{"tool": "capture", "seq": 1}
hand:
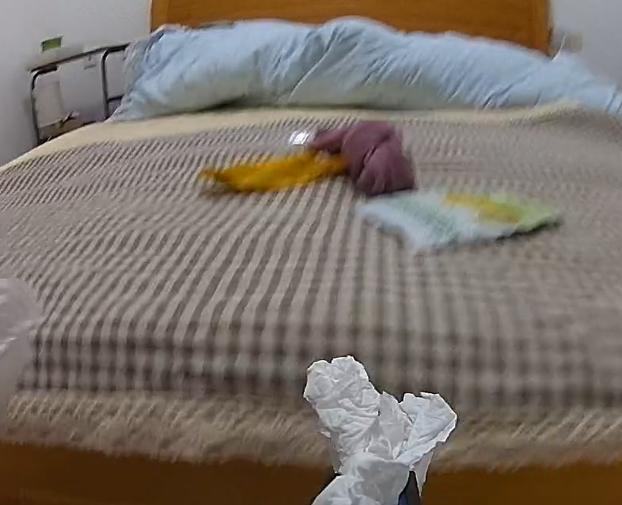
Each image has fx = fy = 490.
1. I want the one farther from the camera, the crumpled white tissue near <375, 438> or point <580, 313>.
point <580, 313>
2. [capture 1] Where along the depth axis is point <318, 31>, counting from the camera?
1.150 meters
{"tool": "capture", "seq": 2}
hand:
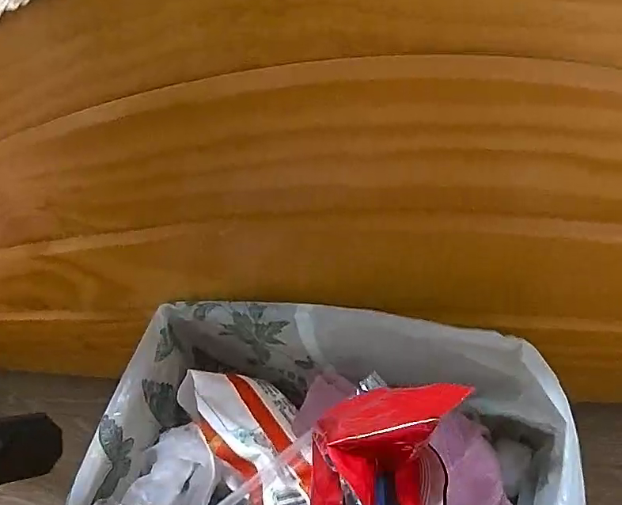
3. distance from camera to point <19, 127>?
0.205 meters
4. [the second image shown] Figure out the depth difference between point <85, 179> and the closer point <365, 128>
0.047 meters
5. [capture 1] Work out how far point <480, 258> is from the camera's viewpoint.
0.318 meters
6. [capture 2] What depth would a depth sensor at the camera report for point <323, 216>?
0.225 meters
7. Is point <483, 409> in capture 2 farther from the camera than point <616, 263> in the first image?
no
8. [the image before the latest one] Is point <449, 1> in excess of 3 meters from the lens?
no
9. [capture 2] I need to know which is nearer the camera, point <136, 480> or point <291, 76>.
point <291, 76>
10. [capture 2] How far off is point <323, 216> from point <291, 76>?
0.074 meters
